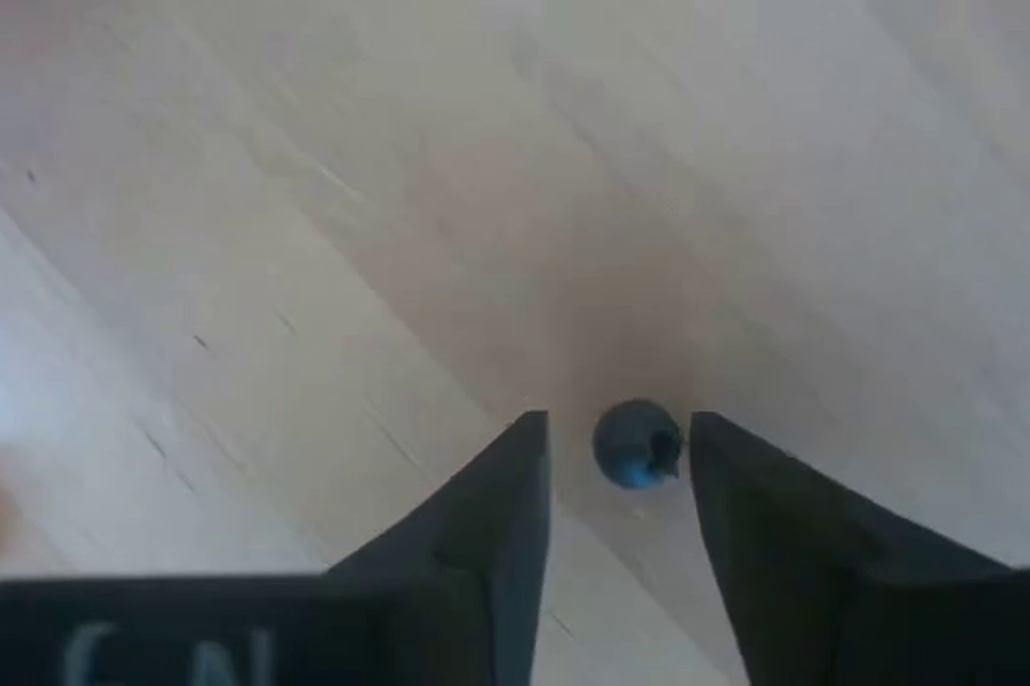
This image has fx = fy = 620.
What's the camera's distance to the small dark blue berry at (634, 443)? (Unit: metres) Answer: 0.105 metres.
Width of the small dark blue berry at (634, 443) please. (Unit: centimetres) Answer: 1.5 centimetres.
